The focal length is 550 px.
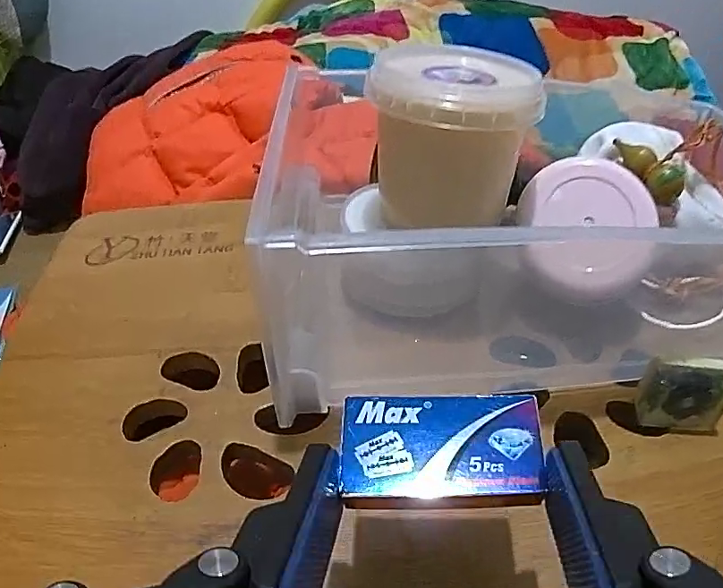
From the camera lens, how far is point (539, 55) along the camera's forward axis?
0.746 m

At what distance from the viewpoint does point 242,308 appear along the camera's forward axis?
241 mm

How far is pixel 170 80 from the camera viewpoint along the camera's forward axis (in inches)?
18.03

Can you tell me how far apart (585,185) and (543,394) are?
0.088 metres

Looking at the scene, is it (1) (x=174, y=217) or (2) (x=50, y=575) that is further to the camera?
(1) (x=174, y=217)

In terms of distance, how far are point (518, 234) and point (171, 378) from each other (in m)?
0.151

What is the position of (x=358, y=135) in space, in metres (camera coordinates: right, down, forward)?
(-0.003, -0.085, 0.287)

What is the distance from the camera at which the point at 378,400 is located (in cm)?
13.2

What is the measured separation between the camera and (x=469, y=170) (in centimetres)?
19.5

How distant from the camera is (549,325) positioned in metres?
0.173

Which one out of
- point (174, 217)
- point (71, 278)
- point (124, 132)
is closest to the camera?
point (71, 278)

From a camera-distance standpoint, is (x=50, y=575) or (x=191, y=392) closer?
(x=50, y=575)

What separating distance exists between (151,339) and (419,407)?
5.63 inches

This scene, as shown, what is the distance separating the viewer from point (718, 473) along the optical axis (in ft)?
0.541

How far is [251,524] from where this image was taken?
3.60 inches

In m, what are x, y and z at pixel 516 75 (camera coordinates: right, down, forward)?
(0.058, -0.086, 0.196)

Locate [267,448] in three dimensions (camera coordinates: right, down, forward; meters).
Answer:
(-0.034, 0.053, 0.183)

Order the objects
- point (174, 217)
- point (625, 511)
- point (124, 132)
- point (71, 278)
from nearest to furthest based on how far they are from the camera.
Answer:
point (625, 511) < point (71, 278) < point (174, 217) < point (124, 132)

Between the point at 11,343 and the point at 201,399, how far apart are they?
115mm

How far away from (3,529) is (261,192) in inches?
5.95

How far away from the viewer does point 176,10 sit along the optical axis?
4.926ft

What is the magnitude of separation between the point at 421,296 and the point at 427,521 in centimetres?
7.0

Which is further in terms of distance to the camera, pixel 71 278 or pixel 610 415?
pixel 71 278
